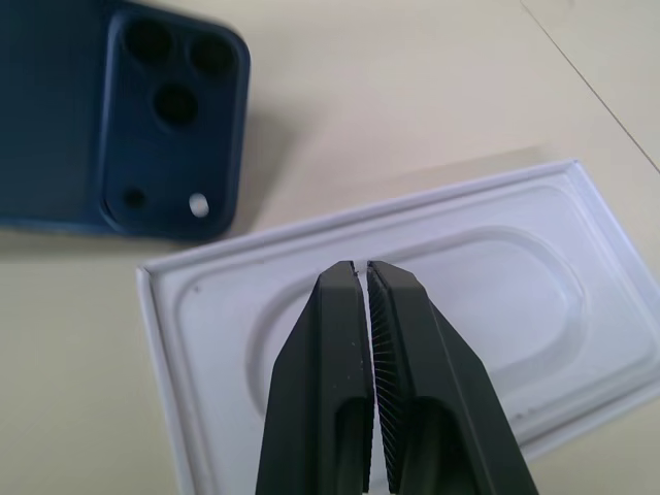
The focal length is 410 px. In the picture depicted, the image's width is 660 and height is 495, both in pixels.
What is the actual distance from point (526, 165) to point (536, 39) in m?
0.093

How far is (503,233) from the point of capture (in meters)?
0.166

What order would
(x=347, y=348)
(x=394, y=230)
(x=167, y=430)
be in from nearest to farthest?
(x=347, y=348)
(x=167, y=430)
(x=394, y=230)

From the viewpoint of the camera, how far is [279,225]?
14.3 cm

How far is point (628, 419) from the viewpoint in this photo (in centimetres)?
14.6

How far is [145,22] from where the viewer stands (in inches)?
4.52

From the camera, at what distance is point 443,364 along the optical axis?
6.3 cm

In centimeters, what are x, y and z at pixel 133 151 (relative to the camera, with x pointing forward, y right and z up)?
(12.5, -5.9, 3.0)

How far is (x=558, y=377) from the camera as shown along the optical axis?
144mm

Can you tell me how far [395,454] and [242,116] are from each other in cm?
11.6

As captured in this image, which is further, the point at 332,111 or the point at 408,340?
the point at 332,111

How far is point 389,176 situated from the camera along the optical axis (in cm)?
16.8

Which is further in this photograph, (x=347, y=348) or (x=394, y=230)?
(x=394, y=230)

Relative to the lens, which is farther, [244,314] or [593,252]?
[593,252]

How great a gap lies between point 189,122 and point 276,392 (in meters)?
0.100

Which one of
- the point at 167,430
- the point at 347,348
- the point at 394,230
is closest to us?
the point at 347,348

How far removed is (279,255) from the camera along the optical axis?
0.140 meters

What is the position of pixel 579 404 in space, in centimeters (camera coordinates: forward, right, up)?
(14.4, 9.1, -5.6)

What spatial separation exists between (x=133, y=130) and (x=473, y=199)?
0.135 meters

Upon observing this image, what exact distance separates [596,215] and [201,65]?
17.2 cm

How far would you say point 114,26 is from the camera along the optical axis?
0.113 meters

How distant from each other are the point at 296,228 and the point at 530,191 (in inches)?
4.20

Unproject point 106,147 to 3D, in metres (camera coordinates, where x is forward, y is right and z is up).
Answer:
(0.123, -0.067, 0.030)
